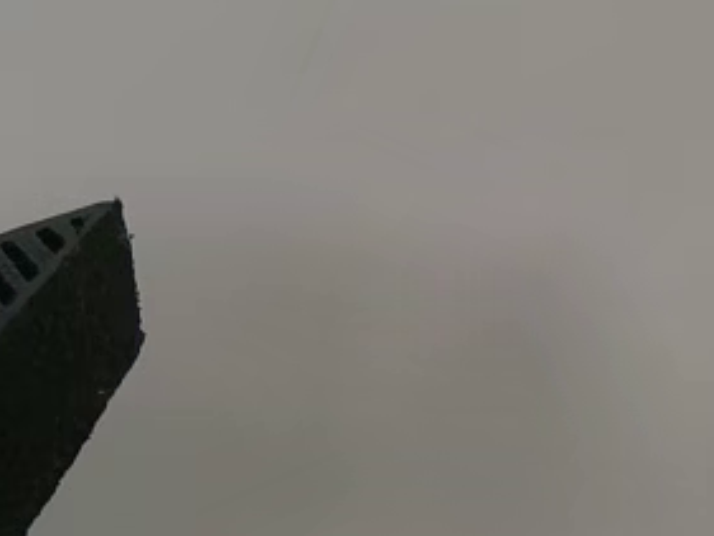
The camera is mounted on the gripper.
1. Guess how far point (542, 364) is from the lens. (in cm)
30.0 cm
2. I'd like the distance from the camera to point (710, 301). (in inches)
12.0 in
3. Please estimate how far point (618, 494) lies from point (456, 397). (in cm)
5.5 cm
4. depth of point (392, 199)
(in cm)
34.3 cm
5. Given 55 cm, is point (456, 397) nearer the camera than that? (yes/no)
yes
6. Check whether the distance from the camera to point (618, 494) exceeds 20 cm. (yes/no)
yes
